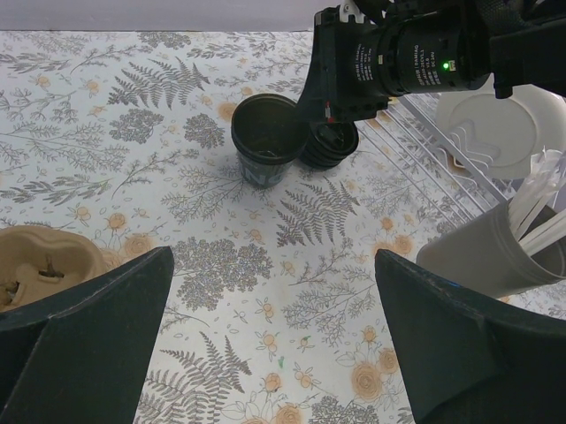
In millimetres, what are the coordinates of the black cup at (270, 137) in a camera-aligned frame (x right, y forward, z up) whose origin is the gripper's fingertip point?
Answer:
[-6, 297, 118]
